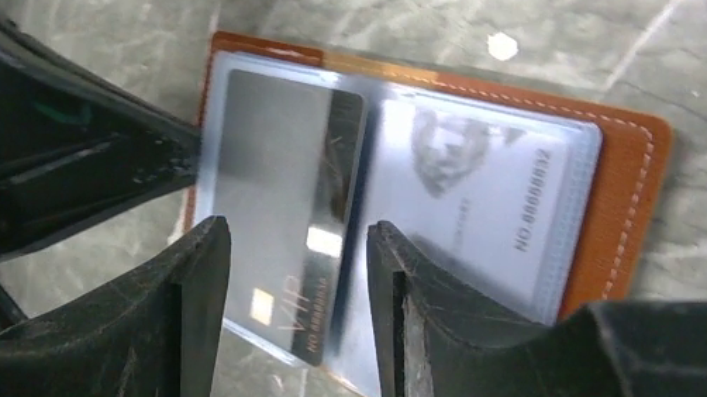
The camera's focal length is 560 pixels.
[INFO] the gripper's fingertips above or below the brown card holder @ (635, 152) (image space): Below
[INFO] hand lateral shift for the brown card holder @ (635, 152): Right: 2.8 inches
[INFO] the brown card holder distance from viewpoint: 4.7 inches
